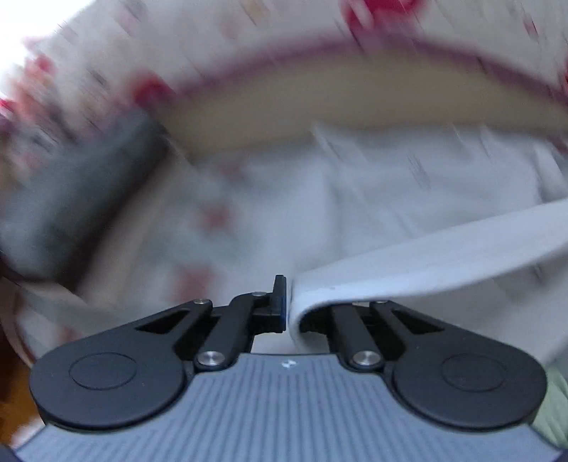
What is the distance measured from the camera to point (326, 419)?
0.043 meters

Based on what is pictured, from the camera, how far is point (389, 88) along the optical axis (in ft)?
1.415

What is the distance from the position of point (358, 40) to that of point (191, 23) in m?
0.331

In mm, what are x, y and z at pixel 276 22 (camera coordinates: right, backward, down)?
(-22, -378, -369)

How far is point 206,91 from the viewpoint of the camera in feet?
1.601

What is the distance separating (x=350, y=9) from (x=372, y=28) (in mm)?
53

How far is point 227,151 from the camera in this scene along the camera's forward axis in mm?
585

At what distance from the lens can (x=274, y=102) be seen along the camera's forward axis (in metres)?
0.491

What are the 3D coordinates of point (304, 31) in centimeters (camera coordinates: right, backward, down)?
(2.8, -38.2, -34.9)

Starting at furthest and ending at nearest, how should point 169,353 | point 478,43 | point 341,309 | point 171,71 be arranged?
point 171,71, point 478,43, point 341,309, point 169,353

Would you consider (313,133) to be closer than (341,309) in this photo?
No

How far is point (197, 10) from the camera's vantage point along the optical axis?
376 millimetres

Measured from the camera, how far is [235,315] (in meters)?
0.086

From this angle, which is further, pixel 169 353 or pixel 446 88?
pixel 446 88

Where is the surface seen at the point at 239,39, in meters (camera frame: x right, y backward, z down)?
(-0.094, -0.407, -0.352)

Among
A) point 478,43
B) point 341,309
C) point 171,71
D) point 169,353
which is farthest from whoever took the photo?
point 171,71

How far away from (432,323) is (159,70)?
63.6 centimetres

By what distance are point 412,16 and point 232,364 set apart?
53.4 centimetres

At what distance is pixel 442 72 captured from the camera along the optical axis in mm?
379

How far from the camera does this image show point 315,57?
414 mm

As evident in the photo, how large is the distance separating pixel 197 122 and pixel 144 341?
0.570 meters

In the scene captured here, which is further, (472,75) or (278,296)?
(472,75)

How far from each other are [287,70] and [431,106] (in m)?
0.290
